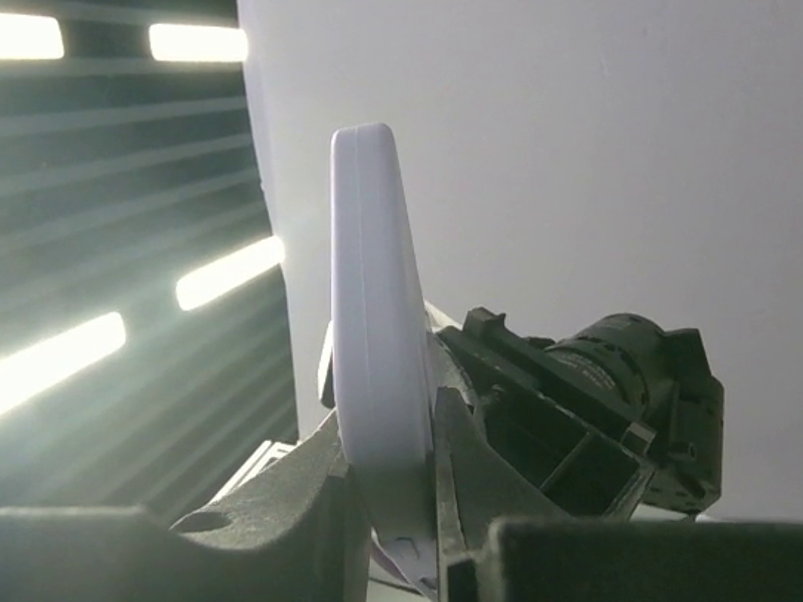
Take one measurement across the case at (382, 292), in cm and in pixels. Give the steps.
Physical size ≈ 8.2 cm
Opposite edges: (377, 124), (390, 554)
Size in pixels = sqrt((390 - 377)^2 + (554 - 124)^2) = 430 px
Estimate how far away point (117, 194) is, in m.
2.324
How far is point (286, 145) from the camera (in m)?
0.824
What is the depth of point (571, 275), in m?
0.764
